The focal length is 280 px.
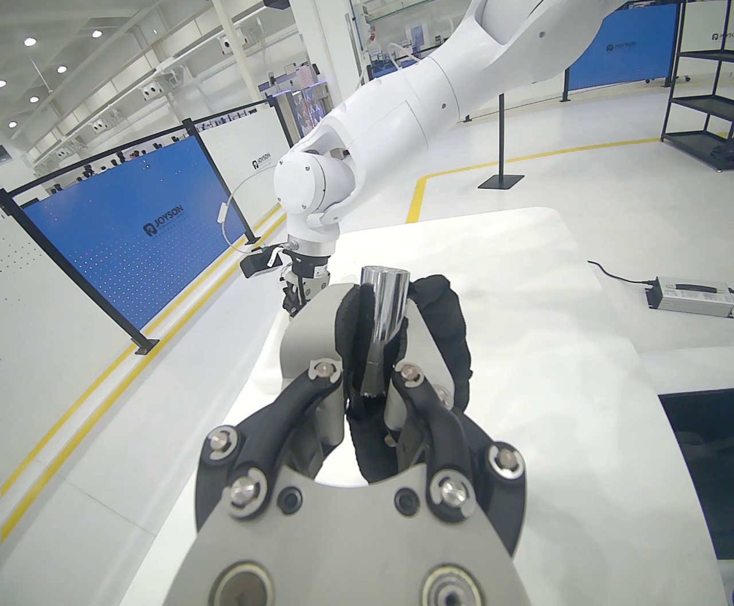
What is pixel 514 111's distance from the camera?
4033 mm

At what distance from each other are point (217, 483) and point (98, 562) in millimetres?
1485

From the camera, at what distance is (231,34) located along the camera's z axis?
419.3 centimetres

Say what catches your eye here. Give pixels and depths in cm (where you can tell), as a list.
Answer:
- chrome lock cylinder (387, 309): 10.7 cm
- black cable (452, 338)

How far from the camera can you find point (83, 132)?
4.223m

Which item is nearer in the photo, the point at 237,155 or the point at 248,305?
the point at 248,305

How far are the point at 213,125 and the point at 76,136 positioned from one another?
3911 mm

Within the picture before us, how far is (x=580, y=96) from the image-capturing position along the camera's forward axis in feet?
12.045

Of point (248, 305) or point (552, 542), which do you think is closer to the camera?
point (552, 542)

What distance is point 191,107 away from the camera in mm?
4778

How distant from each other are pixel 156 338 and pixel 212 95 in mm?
5117

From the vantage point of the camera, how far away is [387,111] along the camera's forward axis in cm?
29.8

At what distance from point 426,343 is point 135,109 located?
22.022ft

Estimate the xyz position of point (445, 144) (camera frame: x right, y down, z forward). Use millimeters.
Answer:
(1278, -2219, 3650)

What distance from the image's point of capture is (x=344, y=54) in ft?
12.856

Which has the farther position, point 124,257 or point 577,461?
point 124,257

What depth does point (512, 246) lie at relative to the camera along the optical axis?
1.901 ft

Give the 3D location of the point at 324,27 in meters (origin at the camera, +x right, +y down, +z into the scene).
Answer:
(-0.389, -4.060, 3.726)
